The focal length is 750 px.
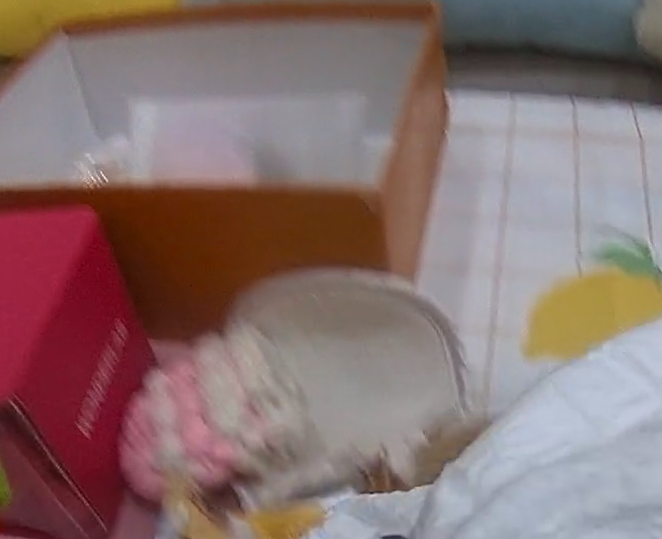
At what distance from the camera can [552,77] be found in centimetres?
61.9

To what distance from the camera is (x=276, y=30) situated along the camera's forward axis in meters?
0.51

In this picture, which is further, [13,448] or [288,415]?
[288,415]

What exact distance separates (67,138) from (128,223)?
0.24 m

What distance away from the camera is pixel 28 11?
0.71m

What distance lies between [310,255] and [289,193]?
3.7 centimetres

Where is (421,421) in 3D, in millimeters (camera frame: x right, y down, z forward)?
(44, 75, 371)

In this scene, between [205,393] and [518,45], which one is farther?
[518,45]

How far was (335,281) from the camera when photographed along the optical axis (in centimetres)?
36.1

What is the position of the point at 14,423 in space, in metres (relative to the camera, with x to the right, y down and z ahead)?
(-0.130, 0.058, 0.287)

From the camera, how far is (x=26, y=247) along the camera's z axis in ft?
1.10

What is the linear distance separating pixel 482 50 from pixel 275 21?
0.712ft

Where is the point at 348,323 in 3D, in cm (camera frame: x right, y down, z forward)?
(0.8, 2.6, 37.2)

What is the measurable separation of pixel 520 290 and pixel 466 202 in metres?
0.09

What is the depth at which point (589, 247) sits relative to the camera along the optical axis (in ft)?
1.49

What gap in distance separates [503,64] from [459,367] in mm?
355

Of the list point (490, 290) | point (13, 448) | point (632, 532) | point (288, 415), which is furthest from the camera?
point (490, 290)

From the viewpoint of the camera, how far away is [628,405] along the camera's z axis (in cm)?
10.7

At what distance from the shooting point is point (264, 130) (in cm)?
44.8

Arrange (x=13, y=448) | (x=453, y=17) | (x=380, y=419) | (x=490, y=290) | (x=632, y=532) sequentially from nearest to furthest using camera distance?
(x=632, y=532), (x=13, y=448), (x=380, y=419), (x=490, y=290), (x=453, y=17)

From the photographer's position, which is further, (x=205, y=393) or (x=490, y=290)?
(x=490, y=290)

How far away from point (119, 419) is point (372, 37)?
0.968 ft

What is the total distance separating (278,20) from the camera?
50.7 cm
